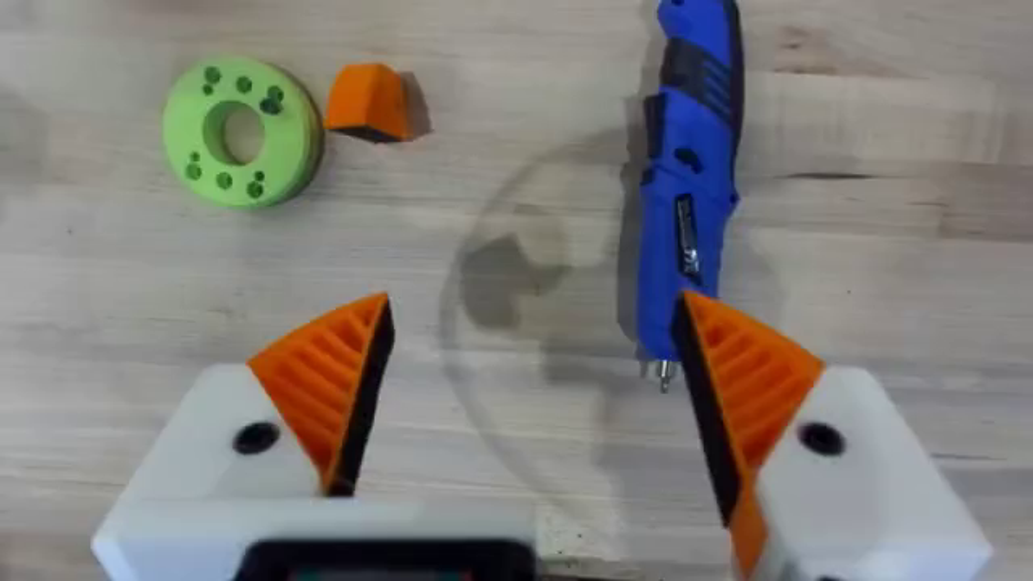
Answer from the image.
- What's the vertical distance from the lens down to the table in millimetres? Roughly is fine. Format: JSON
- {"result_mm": 369}
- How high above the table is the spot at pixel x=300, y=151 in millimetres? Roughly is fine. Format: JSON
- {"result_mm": 21}
